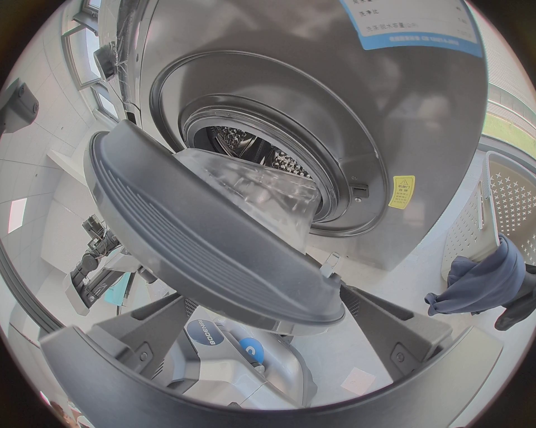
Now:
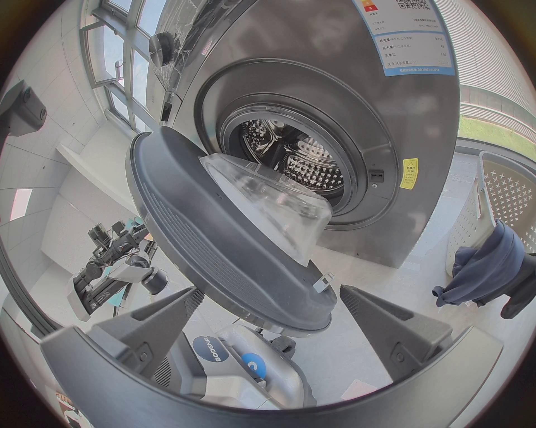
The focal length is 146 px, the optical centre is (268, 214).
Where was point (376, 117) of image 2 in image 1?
[355, 117]
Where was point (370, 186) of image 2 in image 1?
[353, 200]
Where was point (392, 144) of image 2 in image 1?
[378, 154]
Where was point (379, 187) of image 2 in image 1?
[363, 201]
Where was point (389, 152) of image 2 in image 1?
[375, 163]
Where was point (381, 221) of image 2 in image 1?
[368, 233]
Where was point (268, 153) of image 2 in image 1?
[251, 150]
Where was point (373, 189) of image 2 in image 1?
[357, 203]
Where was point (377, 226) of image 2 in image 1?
[364, 237]
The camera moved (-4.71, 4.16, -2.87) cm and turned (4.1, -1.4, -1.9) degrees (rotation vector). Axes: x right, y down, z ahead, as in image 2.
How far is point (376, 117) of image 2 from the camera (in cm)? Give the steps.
In image 1: (355, 117)
Lens distortion: too large to triangulate
Depth ≈ 10.8 cm
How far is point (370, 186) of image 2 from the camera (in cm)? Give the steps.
In image 1: (353, 200)
Lens distortion: too large to triangulate
Depth ≈ 20.0 cm
